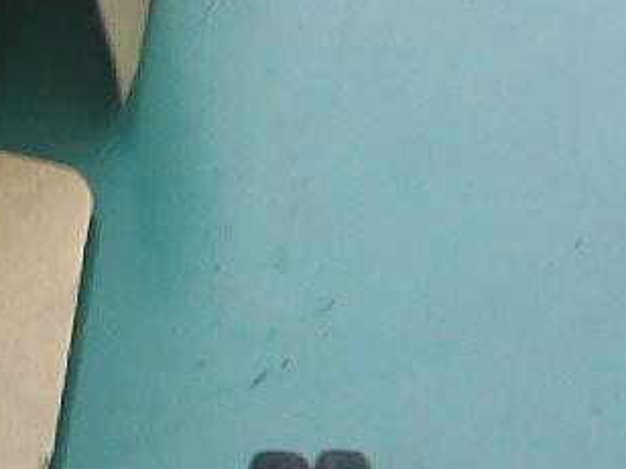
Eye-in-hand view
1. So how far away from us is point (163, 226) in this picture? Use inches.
Roughly 13.3 in.
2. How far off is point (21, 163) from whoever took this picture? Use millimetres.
348 mm or so.
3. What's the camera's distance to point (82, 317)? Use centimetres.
The depth is 31.8 cm.
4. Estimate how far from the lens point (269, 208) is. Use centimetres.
The depth is 34.3 cm.
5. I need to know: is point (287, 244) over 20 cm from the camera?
Yes
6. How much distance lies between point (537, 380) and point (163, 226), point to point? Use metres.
roughly 0.132 m
